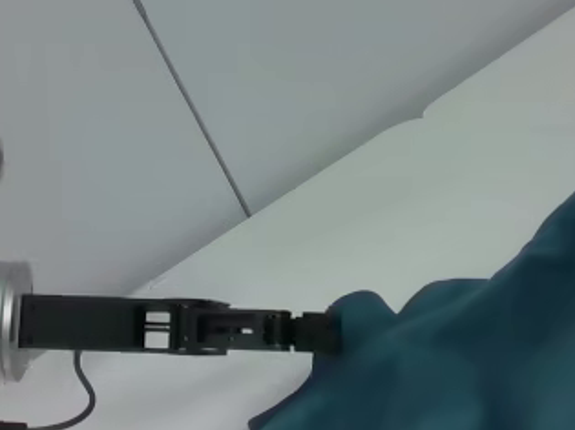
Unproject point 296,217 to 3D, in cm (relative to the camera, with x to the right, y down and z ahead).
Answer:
(0.7, 0.2, 83.3)

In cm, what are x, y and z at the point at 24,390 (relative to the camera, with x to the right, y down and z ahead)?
(-18.5, 12.4, 78.6)

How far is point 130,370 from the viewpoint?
73.0 cm

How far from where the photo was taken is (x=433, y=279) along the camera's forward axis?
2.098 feet

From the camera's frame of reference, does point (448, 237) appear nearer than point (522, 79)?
Yes

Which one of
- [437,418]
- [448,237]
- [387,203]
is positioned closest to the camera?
[437,418]

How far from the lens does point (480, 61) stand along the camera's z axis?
967mm

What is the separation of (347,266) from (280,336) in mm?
179

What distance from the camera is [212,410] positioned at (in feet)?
2.050

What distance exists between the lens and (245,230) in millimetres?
861

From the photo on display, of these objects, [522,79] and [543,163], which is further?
[522,79]

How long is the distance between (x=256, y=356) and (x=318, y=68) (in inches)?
12.80

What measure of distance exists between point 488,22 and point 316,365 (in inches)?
19.17

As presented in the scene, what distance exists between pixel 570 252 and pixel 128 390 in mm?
292

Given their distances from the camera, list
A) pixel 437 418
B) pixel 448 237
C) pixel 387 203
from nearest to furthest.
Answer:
pixel 437 418
pixel 448 237
pixel 387 203

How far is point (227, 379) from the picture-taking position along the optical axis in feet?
2.125

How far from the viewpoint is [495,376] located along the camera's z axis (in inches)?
19.53

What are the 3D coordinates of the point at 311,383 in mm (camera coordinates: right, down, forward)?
(11, 82, 551)

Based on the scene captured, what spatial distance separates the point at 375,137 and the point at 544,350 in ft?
1.493

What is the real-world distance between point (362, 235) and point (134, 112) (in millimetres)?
222

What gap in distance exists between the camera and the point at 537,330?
0.514 metres

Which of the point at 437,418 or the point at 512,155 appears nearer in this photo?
the point at 437,418

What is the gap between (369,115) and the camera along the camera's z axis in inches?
36.77
